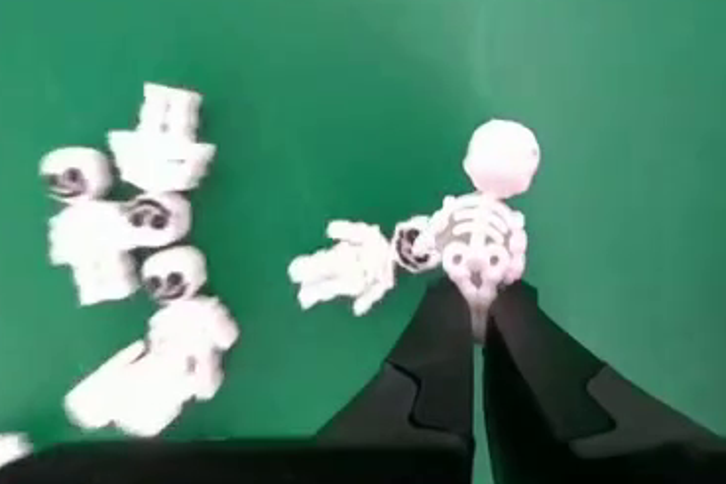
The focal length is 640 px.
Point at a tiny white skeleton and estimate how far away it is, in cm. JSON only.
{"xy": [164, 158], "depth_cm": 13.9}
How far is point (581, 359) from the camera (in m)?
0.07
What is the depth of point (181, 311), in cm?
14.3
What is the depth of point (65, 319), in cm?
15.5
